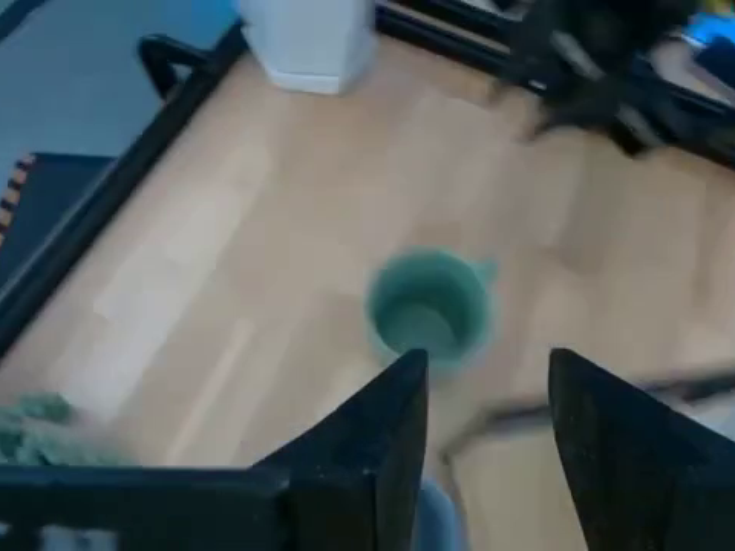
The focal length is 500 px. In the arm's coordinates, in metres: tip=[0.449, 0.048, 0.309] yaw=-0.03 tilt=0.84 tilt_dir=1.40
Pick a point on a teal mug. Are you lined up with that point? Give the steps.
Teal mug: at (431, 299)
Going straight down, the gripper lands at: (391, 491)
Offset right in the picture ≈ 0.025 m
Offset up in the picture ≈ 0.154 m
Picture right, in the arm's axes = (cos(yaw), sin(yaw)) = (cos(-0.03), sin(-0.03)) = (1.000, -0.030)
Picture up, in the arm's axes = (-sin(yaw), cos(yaw)) = (0.030, 1.000)
Move = offset right · picture right + offset up · picture up = 0.025 · (1.000, -0.030) + 0.154 · (0.030, 1.000) = (0.030, 0.153) m
Target = tip + move = (0.449, 0.048) + (0.030, 0.153) = (0.479, 0.201) m
Distance to move = √(0.030² + 0.153²) = 0.156 m
Lined up (within 0.02 m)? 0.156 ≥ 0.02, so no
